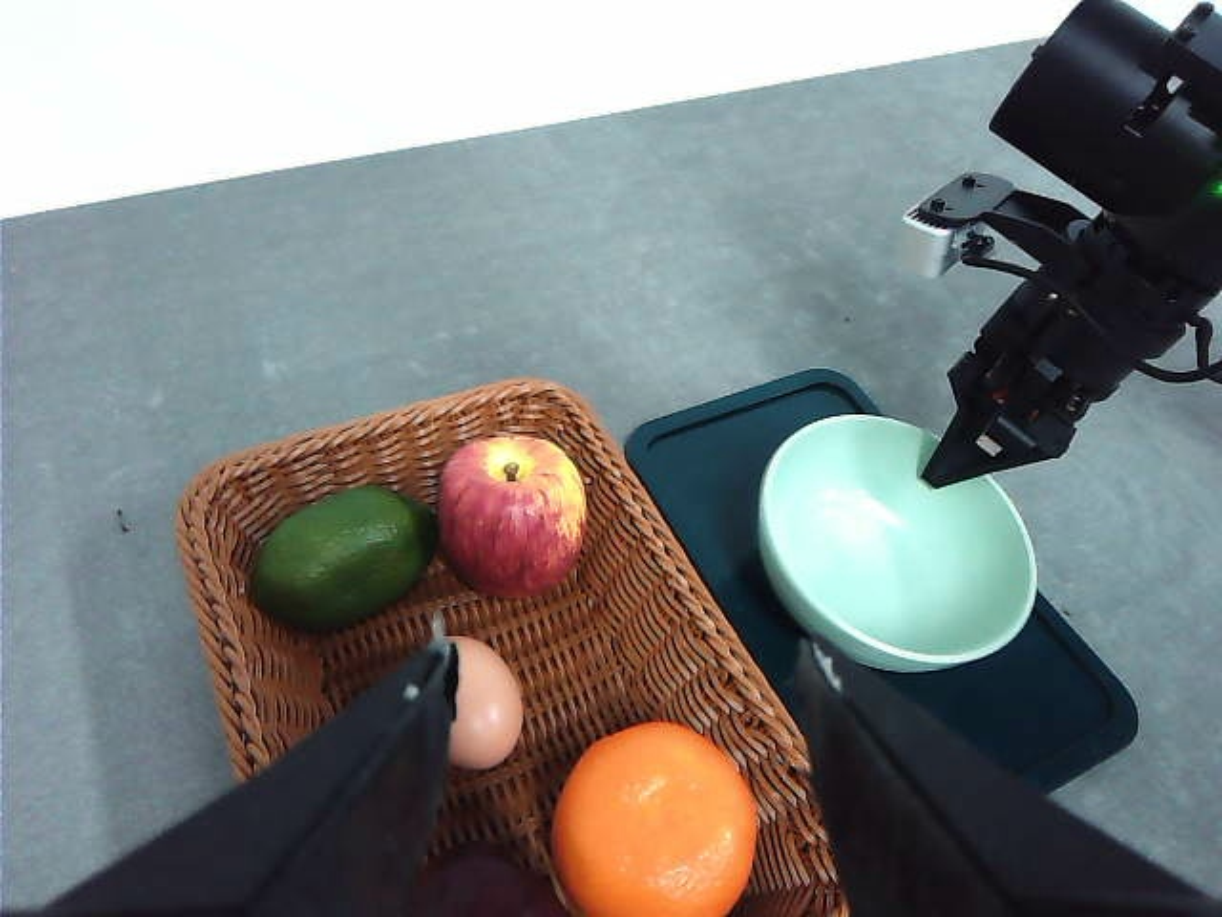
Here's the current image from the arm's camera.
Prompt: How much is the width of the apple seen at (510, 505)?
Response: 2.6 in

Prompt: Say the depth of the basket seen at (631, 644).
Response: 16.3 in

